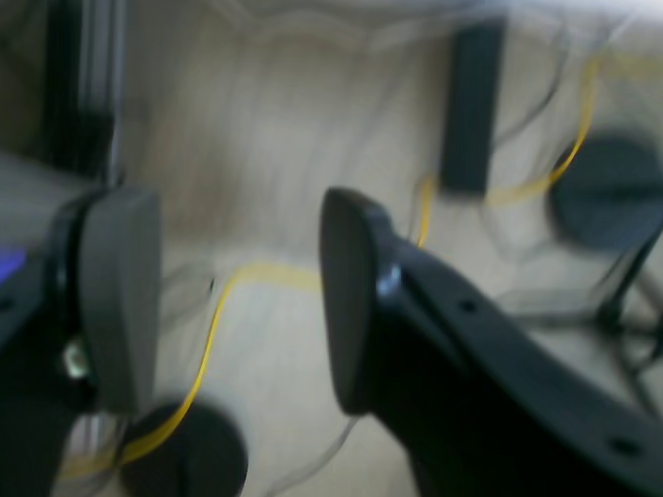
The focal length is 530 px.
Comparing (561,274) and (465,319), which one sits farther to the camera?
(561,274)

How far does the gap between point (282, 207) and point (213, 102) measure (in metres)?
0.209

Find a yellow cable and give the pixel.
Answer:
[208,342]

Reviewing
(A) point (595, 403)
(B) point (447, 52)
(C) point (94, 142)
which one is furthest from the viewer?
(B) point (447, 52)

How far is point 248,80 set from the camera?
871mm

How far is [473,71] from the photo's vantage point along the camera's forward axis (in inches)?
37.84

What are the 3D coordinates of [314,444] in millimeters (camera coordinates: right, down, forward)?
(-35, 348, 952)

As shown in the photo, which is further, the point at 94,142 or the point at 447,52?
the point at 447,52

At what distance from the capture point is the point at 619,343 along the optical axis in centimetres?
110.8

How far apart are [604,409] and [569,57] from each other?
1.093m

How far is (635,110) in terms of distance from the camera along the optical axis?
1073 millimetres

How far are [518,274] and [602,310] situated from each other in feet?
0.586

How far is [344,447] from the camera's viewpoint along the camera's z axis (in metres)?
0.968

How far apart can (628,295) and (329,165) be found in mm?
622

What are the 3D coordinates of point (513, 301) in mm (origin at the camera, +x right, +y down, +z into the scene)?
(320, 97, 1039)

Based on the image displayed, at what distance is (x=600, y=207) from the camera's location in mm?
1061

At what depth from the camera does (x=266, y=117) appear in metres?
0.885

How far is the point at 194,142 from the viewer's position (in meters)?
0.855
